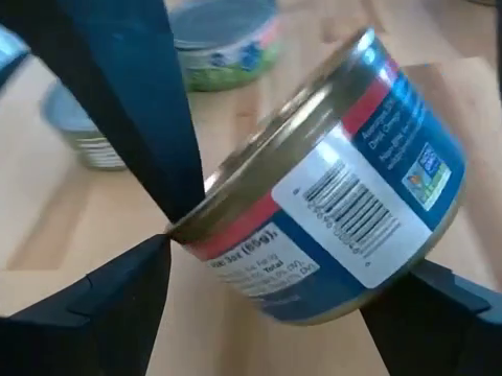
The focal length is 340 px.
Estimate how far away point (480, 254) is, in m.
0.129
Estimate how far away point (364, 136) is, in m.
0.065
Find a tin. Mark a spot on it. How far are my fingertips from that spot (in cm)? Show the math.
Where the fingertips would meet: at (261, 245), depth ≈ 10.9 cm
Tin: at (326, 208), depth ≈ 6.7 cm
Ahead = object depth - fingertip depth = 6.7 - 10.9 = -4.2 cm
Right of the fingertips ≈ 0.9 cm
Down from the fingertips ≈ -1.4 cm
Distance = sqrt(ahead^2 + right^2 + down^2) = sqrt((-4.2)^2 + 0.9^2 + (-1.4)^2) = 4.5 cm
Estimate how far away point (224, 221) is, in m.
0.071
